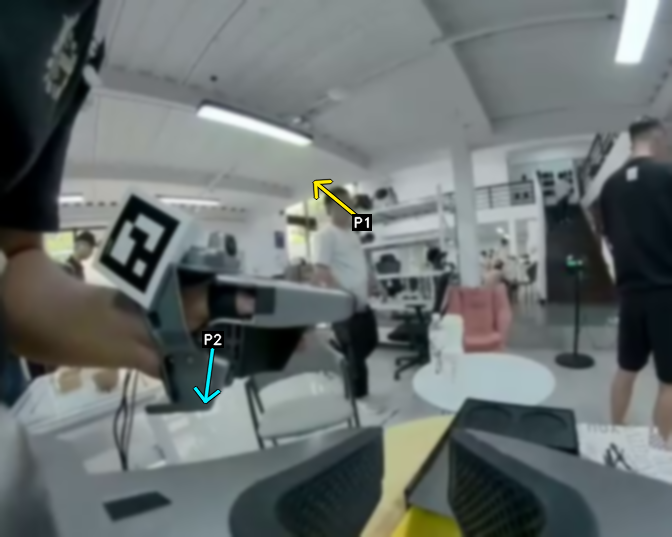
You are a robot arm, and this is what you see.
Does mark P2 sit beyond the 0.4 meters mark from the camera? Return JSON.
{"value": false}

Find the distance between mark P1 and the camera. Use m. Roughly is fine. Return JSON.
{"value_m": 4.9}

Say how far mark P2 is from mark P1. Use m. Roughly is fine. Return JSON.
{"value_m": 5.1}

